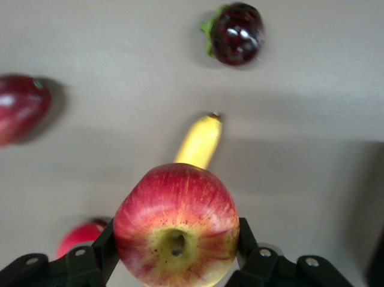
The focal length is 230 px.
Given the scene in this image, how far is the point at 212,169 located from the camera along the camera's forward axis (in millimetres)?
317

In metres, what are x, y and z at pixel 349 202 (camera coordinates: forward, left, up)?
(0.324, -0.220, -0.080)

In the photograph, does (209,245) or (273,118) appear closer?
(209,245)

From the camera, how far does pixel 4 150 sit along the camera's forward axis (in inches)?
12.47

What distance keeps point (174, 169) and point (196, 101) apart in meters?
0.175

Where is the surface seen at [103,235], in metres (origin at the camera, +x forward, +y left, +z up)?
(0.129, 0.050, -0.050)

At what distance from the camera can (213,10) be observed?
0.268 m

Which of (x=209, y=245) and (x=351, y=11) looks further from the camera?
(x=351, y=11)

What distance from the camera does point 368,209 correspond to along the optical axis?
12.85 inches

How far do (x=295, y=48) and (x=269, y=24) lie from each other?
0.138 feet

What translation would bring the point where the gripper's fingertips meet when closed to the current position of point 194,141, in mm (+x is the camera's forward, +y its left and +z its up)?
(105, -11, 68)

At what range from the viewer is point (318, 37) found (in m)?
0.273

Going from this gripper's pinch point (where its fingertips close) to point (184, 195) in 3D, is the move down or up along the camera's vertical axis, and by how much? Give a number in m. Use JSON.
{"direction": "up", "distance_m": 0.037}

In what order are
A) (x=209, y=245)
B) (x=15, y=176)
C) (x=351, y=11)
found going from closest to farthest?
(x=209, y=245) → (x=351, y=11) → (x=15, y=176)

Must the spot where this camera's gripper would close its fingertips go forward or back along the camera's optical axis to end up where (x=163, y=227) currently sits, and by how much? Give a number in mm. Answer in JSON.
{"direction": "back", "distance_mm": 47}

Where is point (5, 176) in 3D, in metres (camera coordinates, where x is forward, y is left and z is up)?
(0.326, 0.266, -0.044)

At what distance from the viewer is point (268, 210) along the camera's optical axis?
33.0cm

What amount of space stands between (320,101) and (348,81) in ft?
0.133

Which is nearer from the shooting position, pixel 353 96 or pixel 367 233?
pixel 353 96

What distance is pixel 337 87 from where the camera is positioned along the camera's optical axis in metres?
0.286

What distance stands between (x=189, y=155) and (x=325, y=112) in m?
0.183

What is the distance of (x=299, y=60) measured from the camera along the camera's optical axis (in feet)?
0.917

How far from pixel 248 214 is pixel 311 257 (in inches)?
9.20

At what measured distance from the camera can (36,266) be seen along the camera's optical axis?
0.099 m

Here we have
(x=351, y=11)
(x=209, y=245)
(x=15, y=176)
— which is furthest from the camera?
(x=15, y=176)

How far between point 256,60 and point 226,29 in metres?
0.070

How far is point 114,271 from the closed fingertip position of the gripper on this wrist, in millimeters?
266
